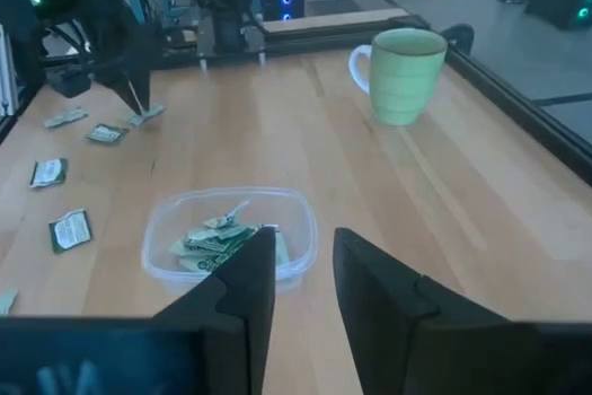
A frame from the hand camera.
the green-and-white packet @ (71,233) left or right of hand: left
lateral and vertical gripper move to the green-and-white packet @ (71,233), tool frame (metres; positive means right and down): [-0.219, 0.119]
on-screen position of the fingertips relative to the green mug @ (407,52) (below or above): below
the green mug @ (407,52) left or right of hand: right
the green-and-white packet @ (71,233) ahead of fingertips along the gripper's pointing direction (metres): 0.245
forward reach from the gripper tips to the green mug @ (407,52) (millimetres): 363
